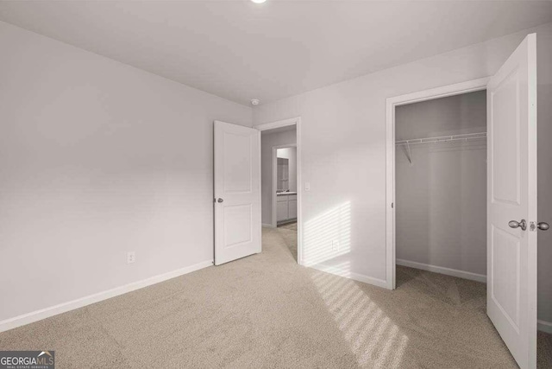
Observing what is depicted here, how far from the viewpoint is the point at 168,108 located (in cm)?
311

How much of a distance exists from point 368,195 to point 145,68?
9.45 ft

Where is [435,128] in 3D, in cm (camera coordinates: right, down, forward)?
(205, -72, 329)

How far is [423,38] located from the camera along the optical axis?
2.24 meters

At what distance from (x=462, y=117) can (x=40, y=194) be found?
445 centimetres

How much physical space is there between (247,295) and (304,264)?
1.17 meters

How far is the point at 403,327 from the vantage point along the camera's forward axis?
79.4 inches

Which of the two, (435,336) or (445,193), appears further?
(445,193)

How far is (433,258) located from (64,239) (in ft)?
13.5

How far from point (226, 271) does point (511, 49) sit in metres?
3.67

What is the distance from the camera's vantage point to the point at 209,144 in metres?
3.56

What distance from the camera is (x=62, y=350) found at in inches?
70.0

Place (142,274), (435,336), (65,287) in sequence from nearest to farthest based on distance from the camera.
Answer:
1. (435,336)
2. (65,287)
3. (142,274)

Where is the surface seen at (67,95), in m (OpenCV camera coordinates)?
(-1.89, -0.81, 2.32)

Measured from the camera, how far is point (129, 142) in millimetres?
2758

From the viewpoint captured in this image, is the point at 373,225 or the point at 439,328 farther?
the point at 373,225

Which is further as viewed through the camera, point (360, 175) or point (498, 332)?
point (360, 175)

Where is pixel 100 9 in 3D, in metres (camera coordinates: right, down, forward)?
(-1.28, -1.27, 1.87)

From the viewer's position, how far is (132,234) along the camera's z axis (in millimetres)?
2771

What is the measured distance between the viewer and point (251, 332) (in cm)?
198

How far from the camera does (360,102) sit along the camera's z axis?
3.02 m

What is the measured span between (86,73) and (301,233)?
2.99 metres

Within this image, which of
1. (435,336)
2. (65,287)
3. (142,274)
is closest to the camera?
(435,336)
